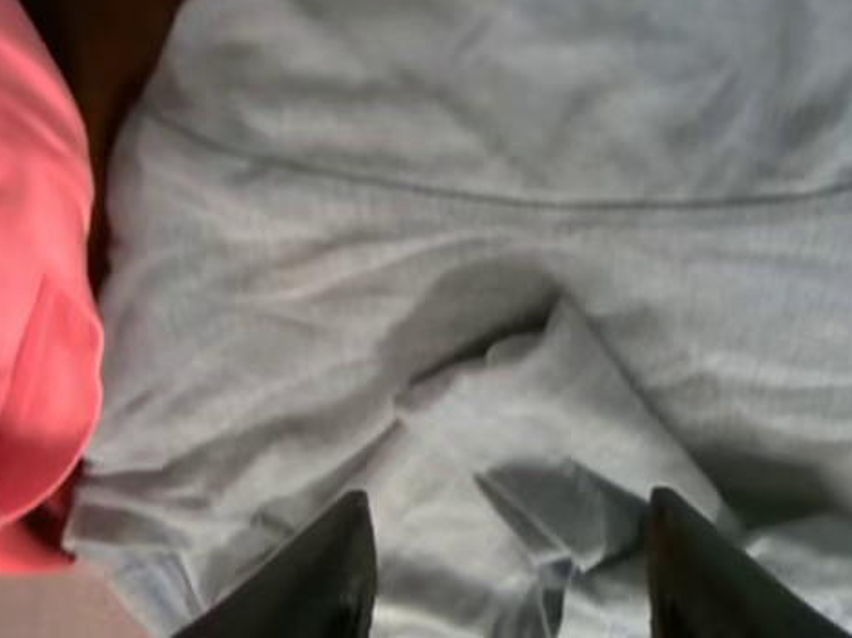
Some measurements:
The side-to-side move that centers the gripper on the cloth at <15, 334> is twelve centimetres to the left.
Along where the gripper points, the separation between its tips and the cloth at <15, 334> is six centimetres.
